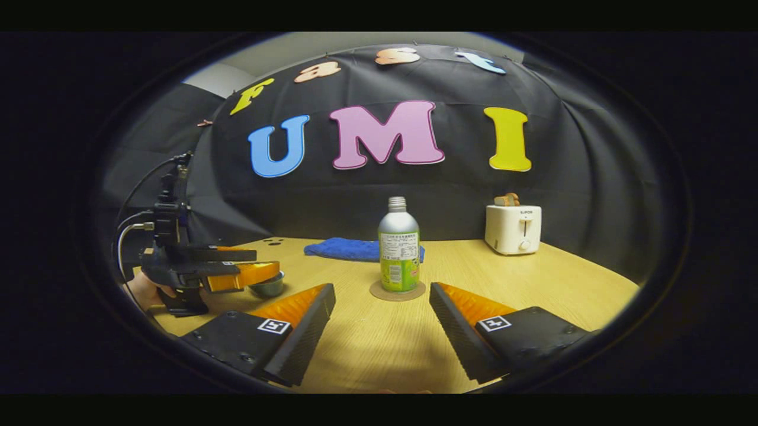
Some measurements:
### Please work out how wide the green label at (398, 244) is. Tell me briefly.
A grasp on the green label at (398, 244) requires a jaw opening of about 59 millimetres.

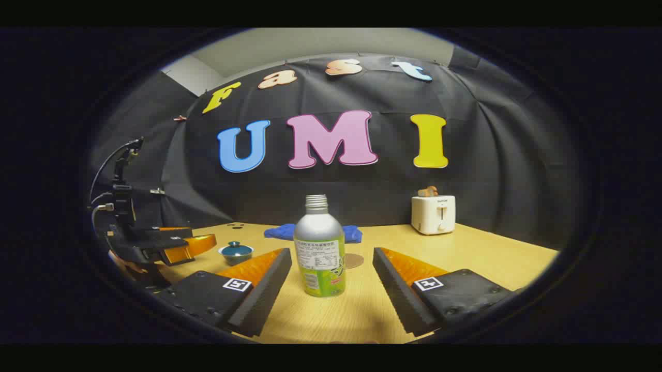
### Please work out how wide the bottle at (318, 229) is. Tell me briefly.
A grasp on the bottle at (318, 229) requires a jaw opening of about 57 millimetres.

